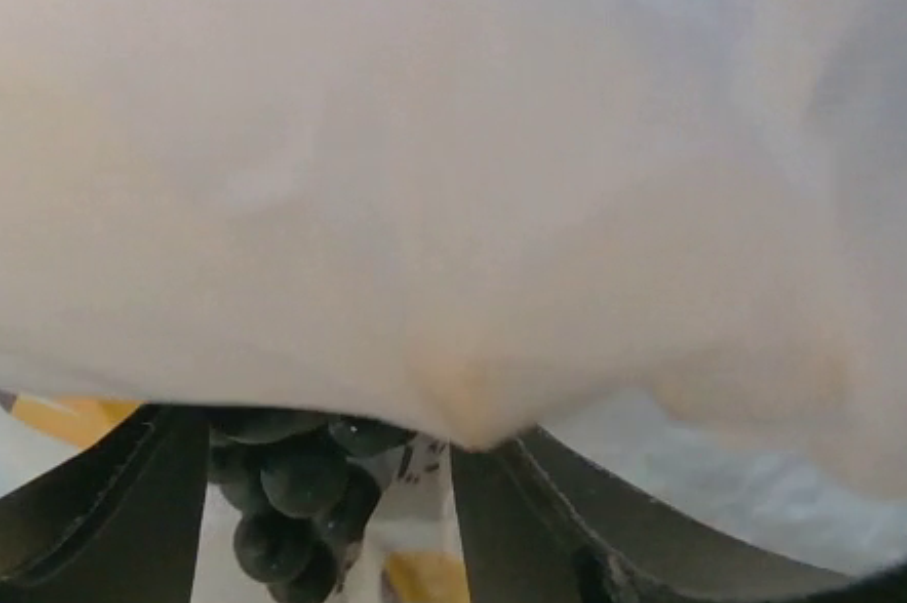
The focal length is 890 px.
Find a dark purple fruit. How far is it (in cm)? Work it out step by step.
Location: (343, 524)
Edges: (329, 544), (373, 477)
Span in the image = sqrt((373 - 329)^2 + (544 - 477)^2) = 80 px
Actual span ≈ 1.4 cm
Depth = focal length * actual span / span in the image = 890 * 1.4 / 80 = 15.6 cm
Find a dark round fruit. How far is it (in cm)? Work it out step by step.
Location: (271, 536)
Edges: (234, 548), (317, 548)
Span in the image = 317 - 234 = 83 px
Actual span ≈ 1.4 cm
Depth = focal length * actual span / span in the image = 890 * 1.4 / 83 = 15.0 cm
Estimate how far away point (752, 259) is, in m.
0.12
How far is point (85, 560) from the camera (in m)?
0.08
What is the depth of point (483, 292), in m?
0.12
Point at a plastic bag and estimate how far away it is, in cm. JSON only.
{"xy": [440, 113], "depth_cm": 11.1}
